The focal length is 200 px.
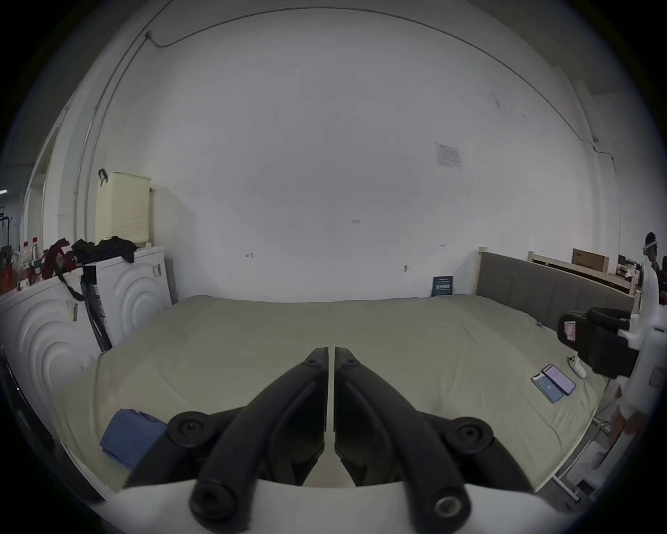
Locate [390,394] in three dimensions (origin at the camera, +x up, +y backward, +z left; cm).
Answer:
(-4.8, -6.4, -2.2)

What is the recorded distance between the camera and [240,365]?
20.56 inches

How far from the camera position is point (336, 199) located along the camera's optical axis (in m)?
1.08

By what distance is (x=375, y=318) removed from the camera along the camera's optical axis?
0.89 m

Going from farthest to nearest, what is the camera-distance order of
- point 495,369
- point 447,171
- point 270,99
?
1. point 447,171
2. point 270,99
3. point 495,369

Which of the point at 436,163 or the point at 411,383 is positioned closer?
the point at 411,383

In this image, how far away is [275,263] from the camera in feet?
3.70

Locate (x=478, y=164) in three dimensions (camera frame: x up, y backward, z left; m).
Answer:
(0.770, -1.080, -1.077)

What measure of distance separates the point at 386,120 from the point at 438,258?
0.97 meters

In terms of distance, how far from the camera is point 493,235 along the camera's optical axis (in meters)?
1.19

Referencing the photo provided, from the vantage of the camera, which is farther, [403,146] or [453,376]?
[403,146]

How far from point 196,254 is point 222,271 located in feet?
0.75

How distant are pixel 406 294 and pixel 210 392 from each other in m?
1.17

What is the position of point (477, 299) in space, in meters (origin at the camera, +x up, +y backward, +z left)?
(-0.202, -1.039, -0.915)

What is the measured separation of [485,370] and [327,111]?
1492mm

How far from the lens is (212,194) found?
101.8 centimetres

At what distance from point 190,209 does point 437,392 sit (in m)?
1.53

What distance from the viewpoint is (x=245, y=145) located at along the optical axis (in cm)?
97.5

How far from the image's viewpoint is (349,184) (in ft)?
3.52

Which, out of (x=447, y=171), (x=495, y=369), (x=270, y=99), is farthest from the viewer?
(x=447, y=171)

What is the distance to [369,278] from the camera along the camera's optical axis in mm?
1186

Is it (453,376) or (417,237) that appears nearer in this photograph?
(453,376)

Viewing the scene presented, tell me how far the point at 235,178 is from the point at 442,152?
1.35 metres
